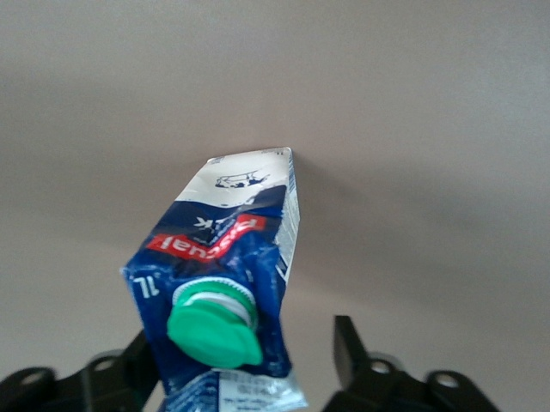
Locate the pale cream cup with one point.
no pale cream cup in view
Where in the image do you see a carton, and how far from the camera (in centimetres)?
229,258, 12.7 cm
